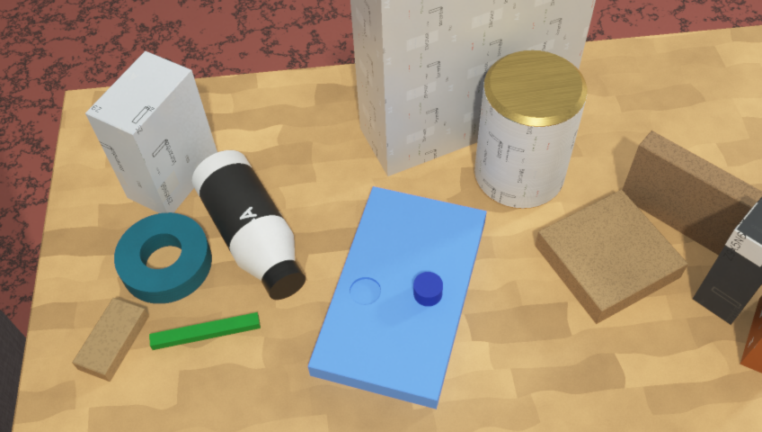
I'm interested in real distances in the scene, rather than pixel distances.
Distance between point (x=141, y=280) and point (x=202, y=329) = 6 cm
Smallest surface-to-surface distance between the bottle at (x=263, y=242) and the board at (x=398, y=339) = 2 cm
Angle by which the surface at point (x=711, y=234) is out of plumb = 0 deg
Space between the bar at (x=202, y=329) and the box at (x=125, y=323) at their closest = 1 cm
